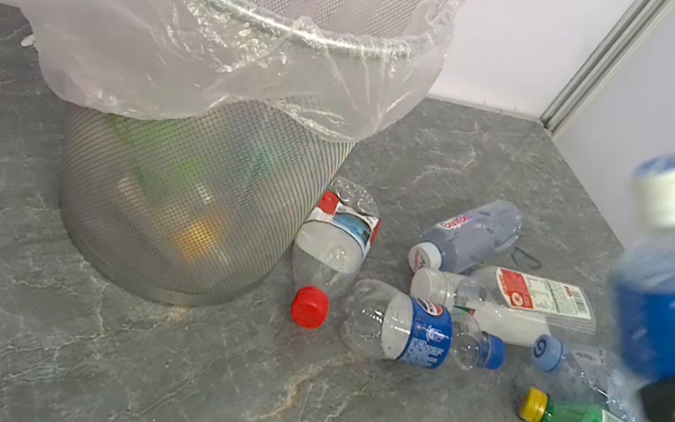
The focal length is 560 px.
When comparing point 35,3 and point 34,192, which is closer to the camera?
point 35,3

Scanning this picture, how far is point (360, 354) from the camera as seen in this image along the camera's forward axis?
52.8cm

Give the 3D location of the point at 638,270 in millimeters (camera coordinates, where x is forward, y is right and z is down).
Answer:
(291, 153, 27)

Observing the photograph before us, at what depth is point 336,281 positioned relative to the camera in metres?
0.53

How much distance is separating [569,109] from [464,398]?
26.15 inches

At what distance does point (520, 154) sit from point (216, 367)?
2.075 ft

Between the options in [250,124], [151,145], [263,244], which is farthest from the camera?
[263,244]

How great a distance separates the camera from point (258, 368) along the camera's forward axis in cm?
48.3

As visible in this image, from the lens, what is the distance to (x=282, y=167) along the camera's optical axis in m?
0.36

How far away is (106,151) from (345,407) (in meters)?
0.28

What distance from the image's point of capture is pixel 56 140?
1.741 feet

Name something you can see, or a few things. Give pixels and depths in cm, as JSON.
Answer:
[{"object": "red-capped bottle", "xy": [333, 239], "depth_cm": 54.6}, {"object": "blue label", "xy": [423, 331], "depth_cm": 51.1}, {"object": "red label", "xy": [513, 298], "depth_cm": 58.8}, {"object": "bin", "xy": [203, 198], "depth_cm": 38.1}, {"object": "bluish bottle", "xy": [475, 235], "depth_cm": 64.2}]

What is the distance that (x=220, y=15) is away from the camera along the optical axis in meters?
0.27

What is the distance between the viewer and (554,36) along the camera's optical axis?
0.93 m

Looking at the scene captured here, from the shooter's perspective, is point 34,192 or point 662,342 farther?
point 34,192

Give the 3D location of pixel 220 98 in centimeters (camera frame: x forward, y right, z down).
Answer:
(30.0, -6.3, -5.7)

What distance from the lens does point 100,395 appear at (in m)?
0.42

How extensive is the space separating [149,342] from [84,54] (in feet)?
0.78
